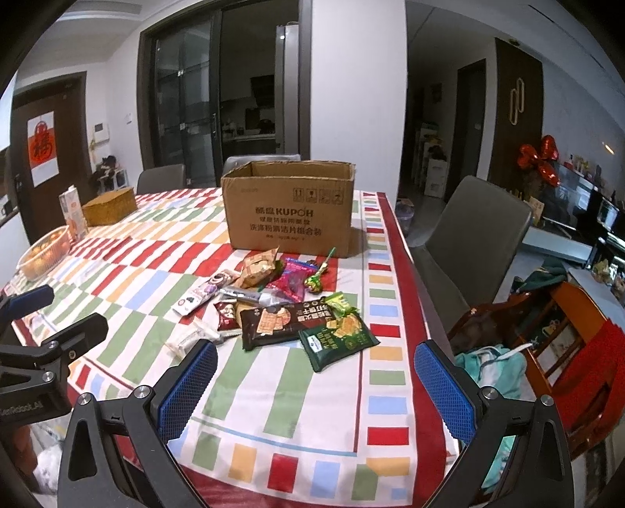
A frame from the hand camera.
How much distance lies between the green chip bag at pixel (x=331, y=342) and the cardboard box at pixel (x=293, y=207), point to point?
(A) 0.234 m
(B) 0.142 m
(A) 0.234 m
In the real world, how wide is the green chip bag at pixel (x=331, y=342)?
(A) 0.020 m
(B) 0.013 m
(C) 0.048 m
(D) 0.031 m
(C) 0.048 m
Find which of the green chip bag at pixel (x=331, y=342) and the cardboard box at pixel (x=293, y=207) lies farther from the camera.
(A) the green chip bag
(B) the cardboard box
(B) the cardboard box
